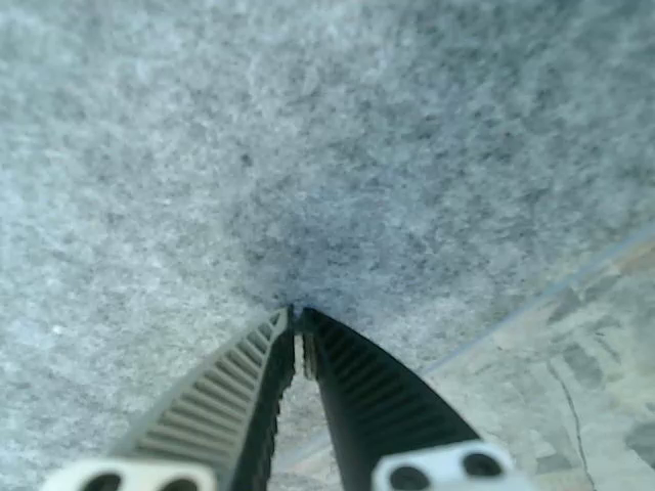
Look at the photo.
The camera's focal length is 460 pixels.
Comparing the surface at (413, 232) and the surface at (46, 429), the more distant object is the surface at (46, 429).
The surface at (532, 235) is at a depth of 105 millimeters.
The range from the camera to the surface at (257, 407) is 88 millimeters.
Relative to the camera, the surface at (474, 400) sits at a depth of 146 millimeters.
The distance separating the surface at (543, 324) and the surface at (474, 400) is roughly 36 millimeters.
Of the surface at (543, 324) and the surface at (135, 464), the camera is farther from the surface at (543, 324).
